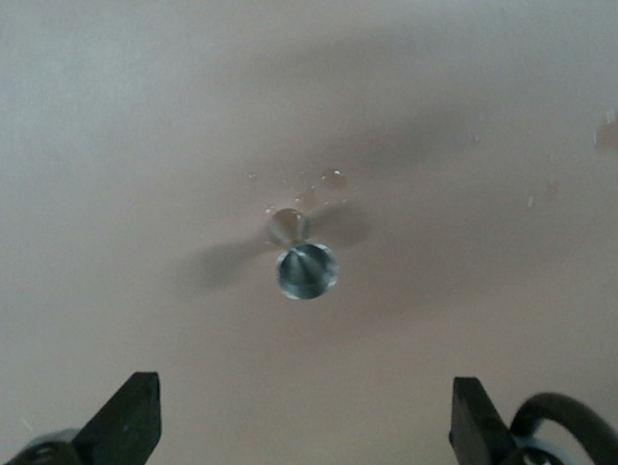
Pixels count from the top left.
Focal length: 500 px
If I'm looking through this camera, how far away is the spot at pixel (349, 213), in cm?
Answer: 50.9
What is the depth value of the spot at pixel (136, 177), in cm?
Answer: 46.3
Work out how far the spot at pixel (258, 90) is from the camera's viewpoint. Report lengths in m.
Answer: 0.457
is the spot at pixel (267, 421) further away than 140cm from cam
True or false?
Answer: false
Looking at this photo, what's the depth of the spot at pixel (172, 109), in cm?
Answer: 45.0
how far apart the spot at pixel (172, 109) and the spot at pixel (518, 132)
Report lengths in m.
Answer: 0.352
